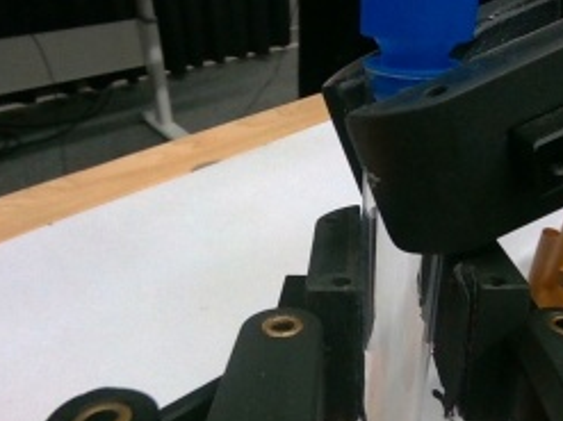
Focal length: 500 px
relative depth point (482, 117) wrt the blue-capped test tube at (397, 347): -27 mm.
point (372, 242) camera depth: 76 mm.
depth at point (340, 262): 83 mm.
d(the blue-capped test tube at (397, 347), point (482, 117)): 43 mm.
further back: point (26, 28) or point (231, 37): Point (231, 37).
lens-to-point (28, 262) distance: 354 mm.
